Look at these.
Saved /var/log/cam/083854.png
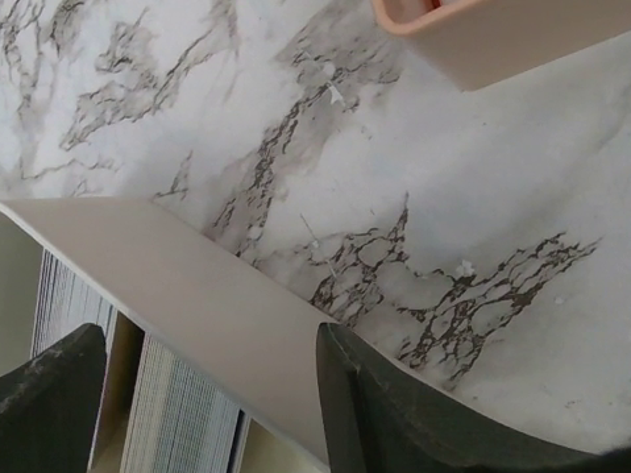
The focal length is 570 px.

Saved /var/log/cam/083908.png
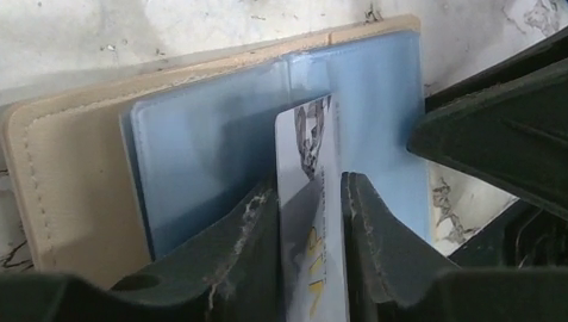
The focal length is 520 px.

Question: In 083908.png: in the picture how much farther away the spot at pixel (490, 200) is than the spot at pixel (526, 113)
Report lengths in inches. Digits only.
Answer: 4.8

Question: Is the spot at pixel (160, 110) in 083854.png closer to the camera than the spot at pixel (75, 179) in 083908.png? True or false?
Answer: False.

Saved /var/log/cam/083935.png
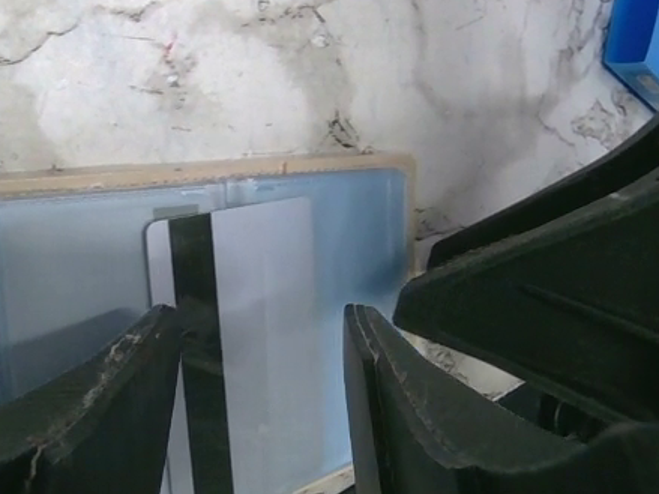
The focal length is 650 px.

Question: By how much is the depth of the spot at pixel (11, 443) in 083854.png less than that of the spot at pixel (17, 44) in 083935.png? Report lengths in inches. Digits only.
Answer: 2.3

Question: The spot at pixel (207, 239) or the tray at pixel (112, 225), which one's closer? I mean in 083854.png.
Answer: tray at pixel (112, 225)

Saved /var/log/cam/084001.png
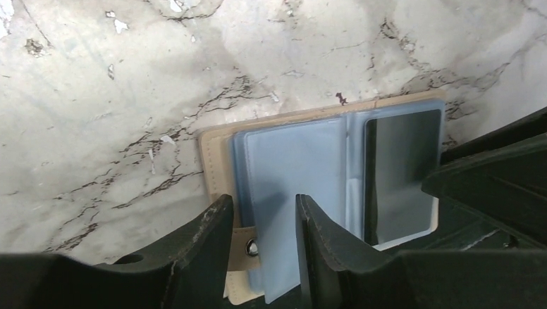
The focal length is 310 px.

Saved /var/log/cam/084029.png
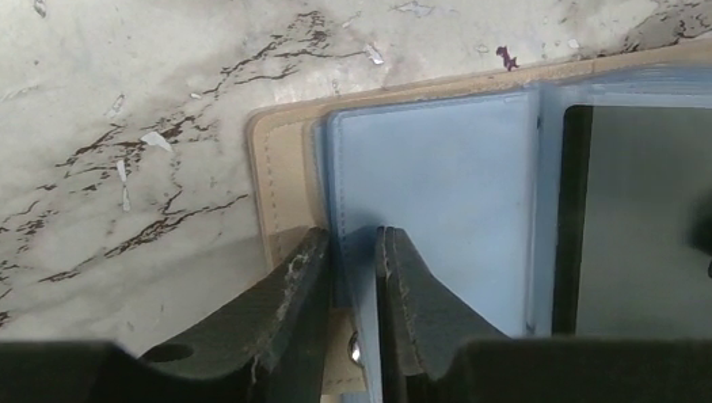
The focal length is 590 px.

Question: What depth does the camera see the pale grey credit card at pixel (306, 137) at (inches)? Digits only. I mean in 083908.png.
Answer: 5.8

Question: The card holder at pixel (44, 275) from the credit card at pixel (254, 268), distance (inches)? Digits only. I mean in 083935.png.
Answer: 2.2

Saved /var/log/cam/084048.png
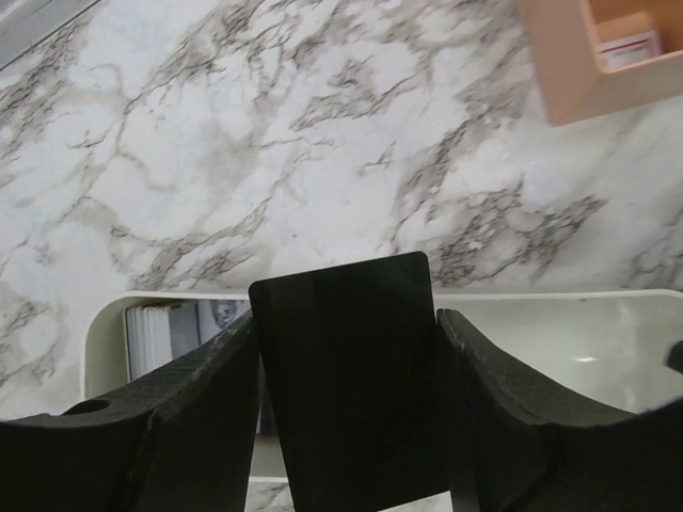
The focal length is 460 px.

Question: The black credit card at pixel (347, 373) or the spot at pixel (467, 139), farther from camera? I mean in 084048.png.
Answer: spot at pixel (467, 139)

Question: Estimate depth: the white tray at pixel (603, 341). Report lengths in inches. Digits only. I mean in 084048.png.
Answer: 11.5

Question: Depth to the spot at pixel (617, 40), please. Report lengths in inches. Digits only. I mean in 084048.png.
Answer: 11.4

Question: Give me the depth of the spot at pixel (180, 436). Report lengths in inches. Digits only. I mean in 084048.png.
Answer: 3.1

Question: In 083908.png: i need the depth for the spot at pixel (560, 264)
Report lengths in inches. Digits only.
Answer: 14.0

